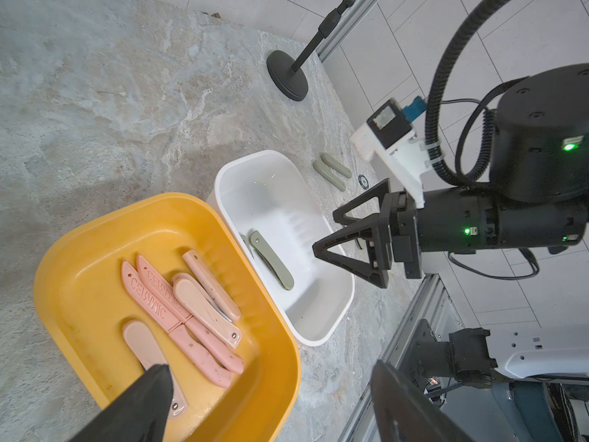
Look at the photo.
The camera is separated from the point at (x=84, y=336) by 0.200 meters.
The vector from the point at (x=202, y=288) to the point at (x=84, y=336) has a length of 0.110 meters.
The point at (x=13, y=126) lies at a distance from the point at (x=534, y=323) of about 1.014 meters.
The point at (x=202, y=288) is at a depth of 0.273 meters.
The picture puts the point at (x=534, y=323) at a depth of 0.651 meters.
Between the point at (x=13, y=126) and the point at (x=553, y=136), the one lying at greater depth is the point at (x=13, y=126).
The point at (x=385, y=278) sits 0.237 meters from the camera.
